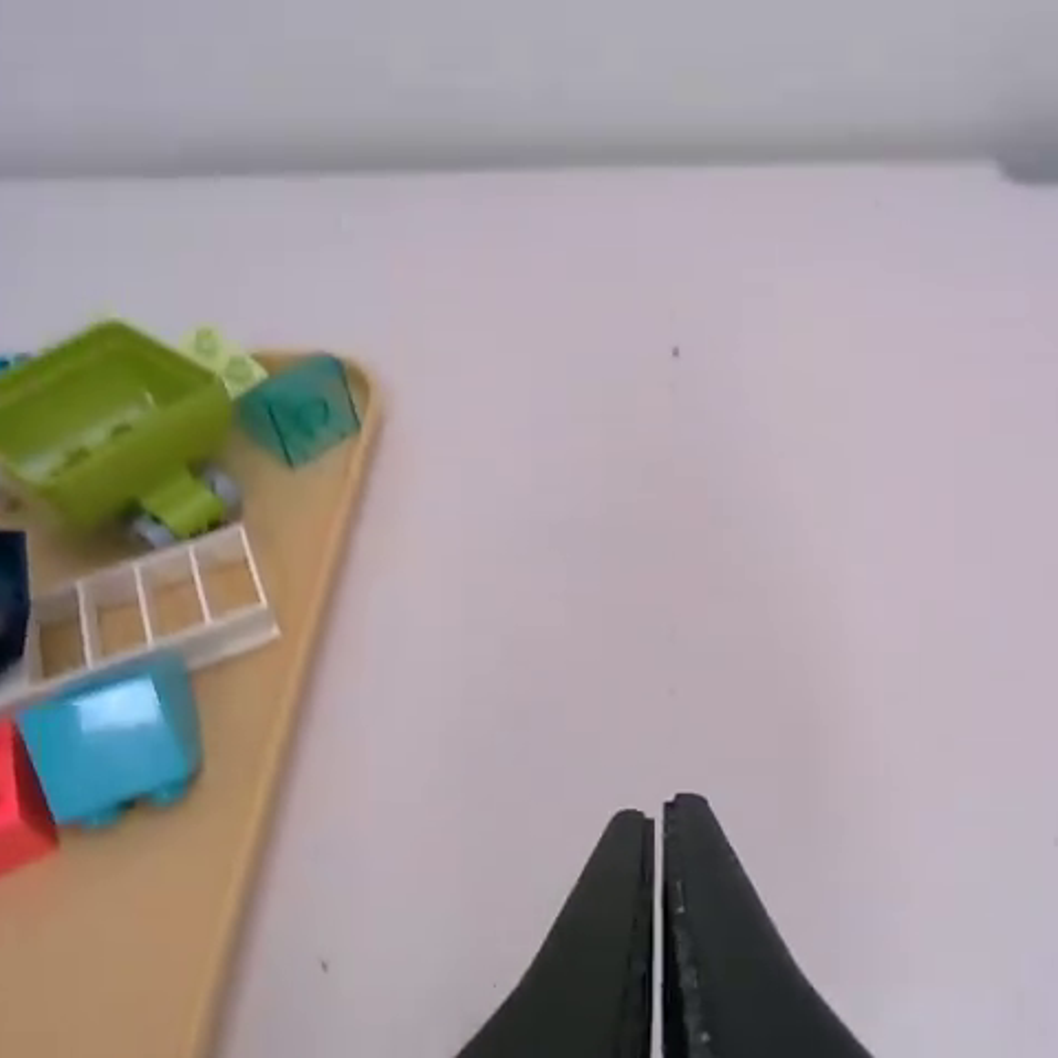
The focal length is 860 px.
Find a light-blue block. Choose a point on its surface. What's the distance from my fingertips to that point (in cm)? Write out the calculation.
Where the fingertips would meet: at (660, 849), depth ≈ 9.5 cm
Light-blue block: at (115, 743), depth ≈ 21.5 cm
Ahead = object depth − fingertip depth = 21.5 − 9.5 = 12.0 cm
Right of the fingertips ≈ -13.7 cm
Down from the fingertips ≈ 1.8 cm
Total distance = √(ahead² + right² + down²) = √(12.0² + (-13.7)² + 1.8²) = 18.3 cm
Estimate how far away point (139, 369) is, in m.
0.29
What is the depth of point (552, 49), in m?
0.47
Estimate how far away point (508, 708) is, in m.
0.25
